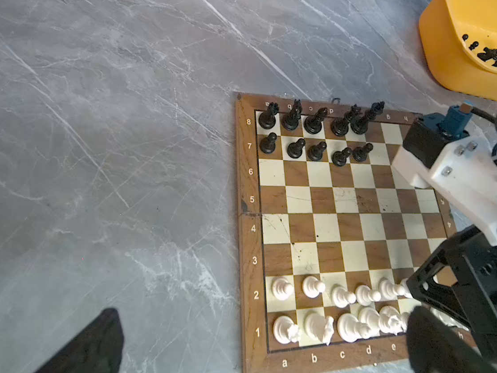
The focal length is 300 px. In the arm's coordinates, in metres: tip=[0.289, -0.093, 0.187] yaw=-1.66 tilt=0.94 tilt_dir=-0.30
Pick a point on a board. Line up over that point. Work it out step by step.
Board: at (349, 225)
Going straight down, the gripper lands at: (203, 314)
Offset right in the image ≈ 0.134 m
Offset up in the image ≈ 0.072 m
Image right, in the arm's axes = (cos(yaw), sin(yaw)) = (cos(-1.66), sin(-1.66)) = (-0.089, -0.996)
Image up, in the arm's axes = (-sin(yaw), cos(yaw)) = (0.996, -0.089)
Move = offset right × image right + offset up × image up = 0.134 × (-0.089, -0.996) + 0.072 × (0.996, -0.089) = (0.060, -0.140) m
Target = tip + move = (0.289, -0.093) + (0.060, -0.140) = (0.349, -0.233) m
Distance to move = √(0.060² + (-0.140)²) = 0.152 m
Lined up before the move (within 0.02 m)? 0.152 ≥ 0.02, so no
